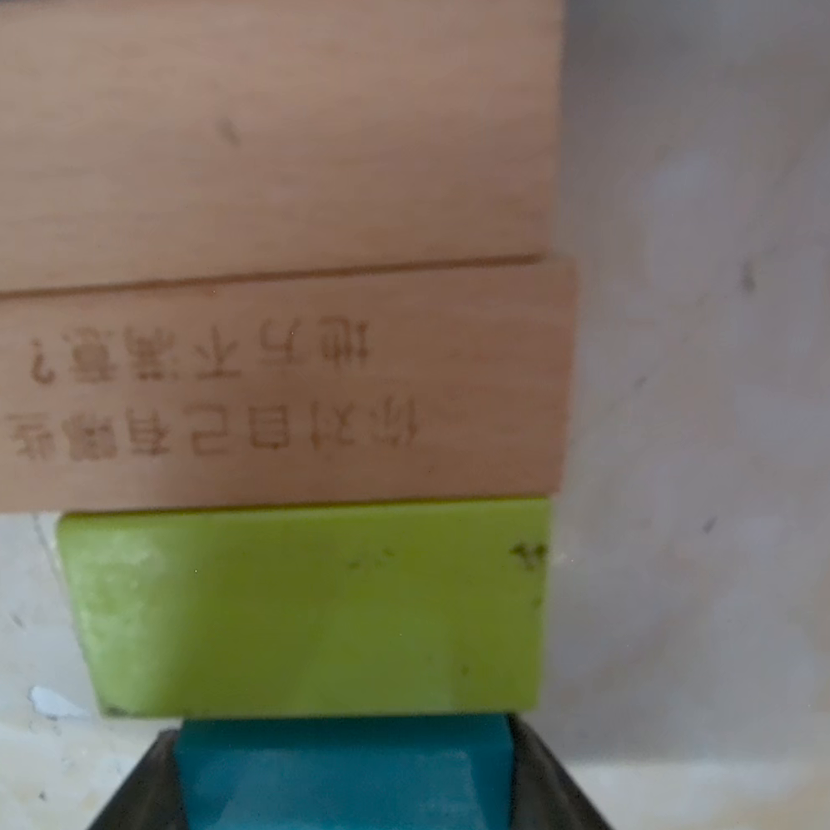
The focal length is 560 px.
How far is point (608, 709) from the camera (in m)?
0.09
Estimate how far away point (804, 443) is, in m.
0.08
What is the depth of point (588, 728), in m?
0.09
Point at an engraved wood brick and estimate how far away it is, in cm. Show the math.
Location: (358, 386)
Edges: (227, 283), (242, 505)
Span in the image = √((242 - 227)² + (505 - 283)²) = 223 px
Real span ≈ 2.4 cm
Depth = focal length × real span / span in the image = 560 × 2.4 / 223 = 6.0 cm
